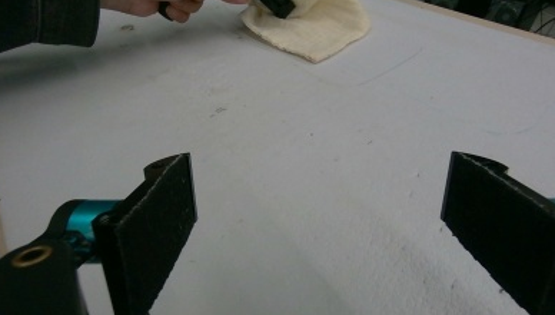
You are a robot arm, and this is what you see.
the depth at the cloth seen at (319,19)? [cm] roughly 38 cm
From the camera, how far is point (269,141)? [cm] roughly 24 cm
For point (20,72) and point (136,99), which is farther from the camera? point (20,72)
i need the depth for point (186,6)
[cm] roughly 35 cm
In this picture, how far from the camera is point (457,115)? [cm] roughly 25 cm
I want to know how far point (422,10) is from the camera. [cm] roughly 42 cm
